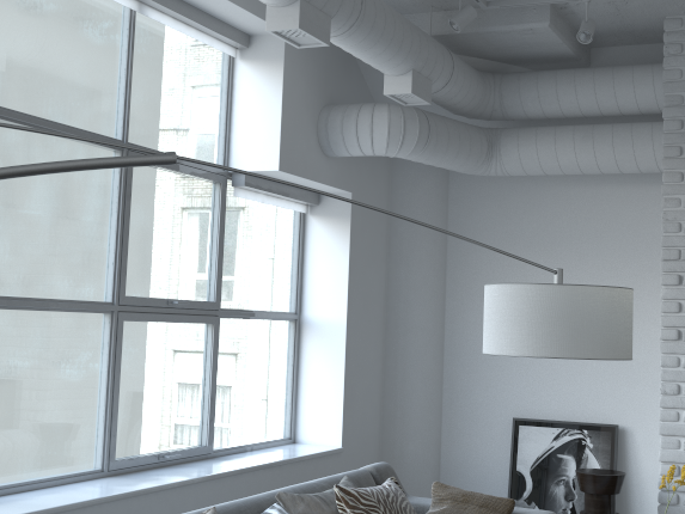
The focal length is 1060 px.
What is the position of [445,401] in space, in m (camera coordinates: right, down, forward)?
(0.70, 0.97, 7.19)

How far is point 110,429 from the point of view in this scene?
5.04m

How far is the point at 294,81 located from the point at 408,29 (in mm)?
791

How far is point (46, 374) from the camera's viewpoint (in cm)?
2271

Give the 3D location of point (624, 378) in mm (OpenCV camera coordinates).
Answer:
(1791, 770, 6678)

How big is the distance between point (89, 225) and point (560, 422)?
1824 centimetres

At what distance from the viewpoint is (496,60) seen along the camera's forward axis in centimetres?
682

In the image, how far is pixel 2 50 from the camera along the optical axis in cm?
2173

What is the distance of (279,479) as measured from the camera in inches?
229

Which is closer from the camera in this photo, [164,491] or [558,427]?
[164,491]

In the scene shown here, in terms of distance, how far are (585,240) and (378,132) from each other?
170 cm

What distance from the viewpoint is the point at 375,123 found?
6.05 m

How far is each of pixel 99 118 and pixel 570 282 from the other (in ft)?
62.2

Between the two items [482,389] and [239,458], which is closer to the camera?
[239,458]

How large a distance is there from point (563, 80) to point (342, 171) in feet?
4.88

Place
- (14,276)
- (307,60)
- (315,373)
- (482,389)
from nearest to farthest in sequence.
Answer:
(307,60) → (315,373) → (482,389) → (14,276)

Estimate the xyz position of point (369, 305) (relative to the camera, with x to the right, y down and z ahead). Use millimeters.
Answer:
(181, 313, 6882)

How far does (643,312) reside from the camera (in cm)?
666

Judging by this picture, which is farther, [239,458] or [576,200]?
[576,200]

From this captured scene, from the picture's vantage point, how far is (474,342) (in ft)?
23.4

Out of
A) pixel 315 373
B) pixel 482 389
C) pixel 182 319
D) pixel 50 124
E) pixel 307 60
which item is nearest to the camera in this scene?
pixel 50 124

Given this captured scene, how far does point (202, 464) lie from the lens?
5.55 metres

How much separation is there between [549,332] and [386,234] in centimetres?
428
